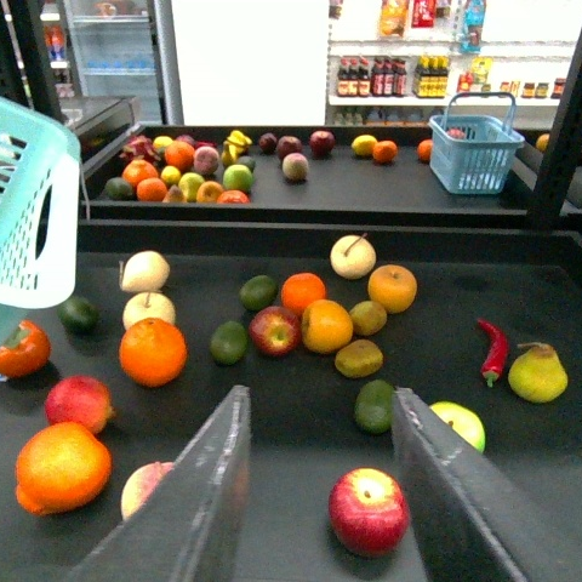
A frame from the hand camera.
Question: Required end-effector translation to the red apple? (in cm) Roughly is fine. Format: JSON Positive means right and up and forward.
Answer: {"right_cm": 8, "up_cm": -36, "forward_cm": 23}

